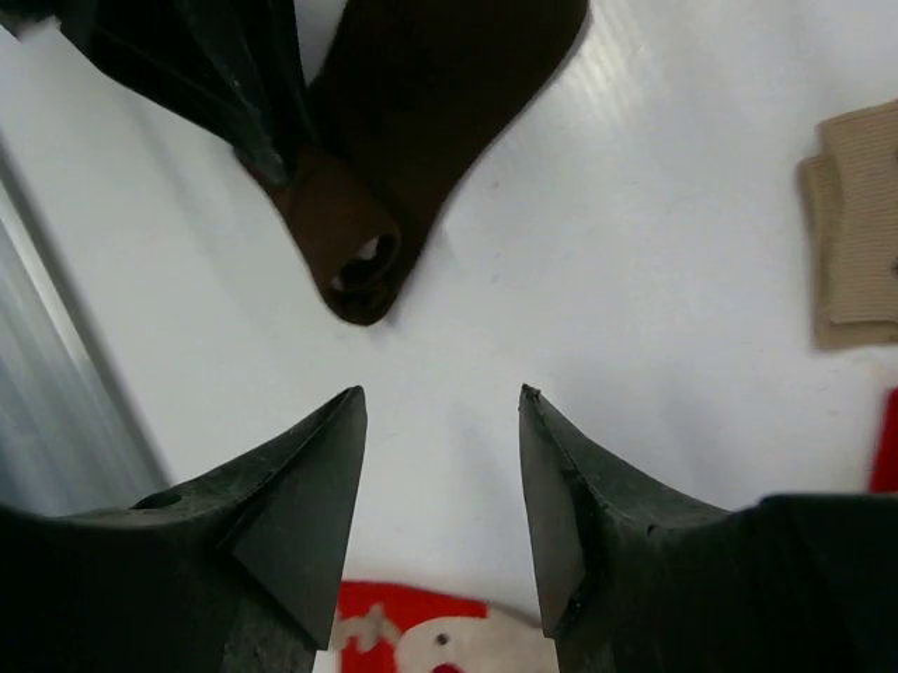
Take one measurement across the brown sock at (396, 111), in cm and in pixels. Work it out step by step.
True size ≈ 8.0 cm
Edge pixels: (326, 63), (471, 164)
Size in pixels = √((471 − 326)² + (164 − 63)²) = 177 px
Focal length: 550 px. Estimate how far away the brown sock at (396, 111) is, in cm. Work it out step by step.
Depth = focal length × true size / size in pixels = 550 × 8.0 / 177 = 24.9 cm
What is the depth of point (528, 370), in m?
0.24
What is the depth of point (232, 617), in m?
0.07
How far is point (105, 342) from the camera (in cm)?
30.6
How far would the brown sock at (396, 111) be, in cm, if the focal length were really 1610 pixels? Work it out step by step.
Depth = focal length × true size / size in pixels = 1610 × 8.0 / 177 = 72.8 cm
